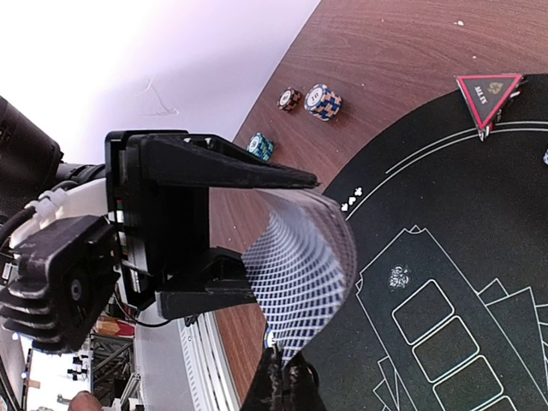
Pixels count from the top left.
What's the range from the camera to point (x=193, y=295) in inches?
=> around 5.4in
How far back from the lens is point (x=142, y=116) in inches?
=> around 22.2in
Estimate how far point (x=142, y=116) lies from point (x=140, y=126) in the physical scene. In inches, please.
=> around 1.0in
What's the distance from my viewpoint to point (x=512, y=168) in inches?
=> around 6.4in
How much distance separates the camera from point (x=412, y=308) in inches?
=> around 7.9in
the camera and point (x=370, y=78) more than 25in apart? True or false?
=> false
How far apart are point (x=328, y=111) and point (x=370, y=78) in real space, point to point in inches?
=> around 2.7in
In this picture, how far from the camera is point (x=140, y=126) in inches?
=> around 22.8in
